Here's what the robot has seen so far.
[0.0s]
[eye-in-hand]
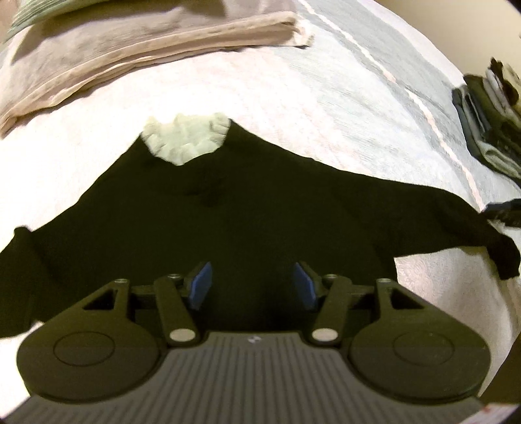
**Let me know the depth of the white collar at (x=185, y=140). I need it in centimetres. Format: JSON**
{"answer_cm": 29.3}

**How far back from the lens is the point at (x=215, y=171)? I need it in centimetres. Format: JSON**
{"answer_cm": 27.6}

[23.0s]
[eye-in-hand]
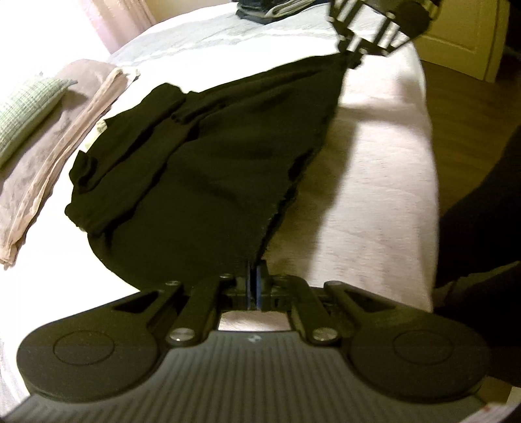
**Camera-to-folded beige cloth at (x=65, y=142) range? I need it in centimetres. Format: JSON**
{"answer_cm": 52.1}

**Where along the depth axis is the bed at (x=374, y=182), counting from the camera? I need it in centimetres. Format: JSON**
{"answer_cm": 25.6}

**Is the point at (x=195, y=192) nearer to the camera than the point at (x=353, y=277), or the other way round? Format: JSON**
{"answer": "point at (x=353, y=277)"}

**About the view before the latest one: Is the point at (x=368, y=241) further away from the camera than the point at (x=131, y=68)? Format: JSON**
{"answer": false}

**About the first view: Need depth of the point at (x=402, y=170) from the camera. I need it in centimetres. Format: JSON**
{"answer_cm": 32.1}

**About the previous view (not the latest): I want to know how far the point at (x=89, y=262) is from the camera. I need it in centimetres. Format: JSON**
{"answer_cm": 22.0}

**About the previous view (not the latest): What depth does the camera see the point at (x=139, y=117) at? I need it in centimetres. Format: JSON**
{"answer_cm": 31.7}

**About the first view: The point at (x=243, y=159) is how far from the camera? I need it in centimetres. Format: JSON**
{"answer_cm": 28.6}

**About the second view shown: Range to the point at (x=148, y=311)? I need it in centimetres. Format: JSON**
{"answer_cm": 7.2}

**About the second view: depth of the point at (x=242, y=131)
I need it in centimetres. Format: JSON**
{"answer_cm": 31.3}

